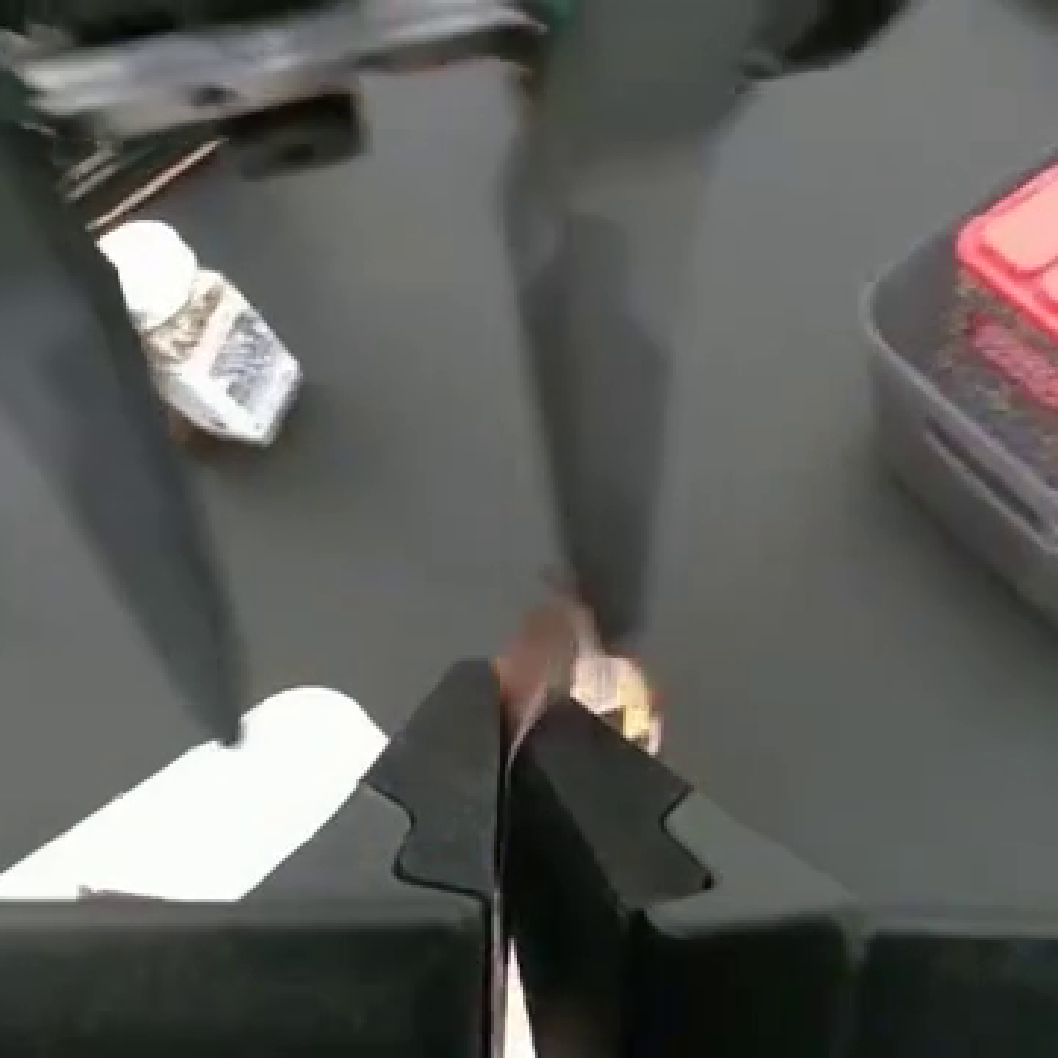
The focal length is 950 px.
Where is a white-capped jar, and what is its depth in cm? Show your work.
Position in the image: (224, 368)
Endpoints: (106, 234), (275, 430)
Size in pixels = √((275 − 106)² + (430 − 234)²) = 259 px
Physical size ≈ 10.9 cm
Depth = focal length × physical size / size in pixels = 950 × 10.9 / 259 = 40.0 cm
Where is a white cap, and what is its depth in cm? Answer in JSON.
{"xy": [148, 251], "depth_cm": 36.4}
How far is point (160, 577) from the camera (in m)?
0.108
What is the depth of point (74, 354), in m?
0.103
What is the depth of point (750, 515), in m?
0.355
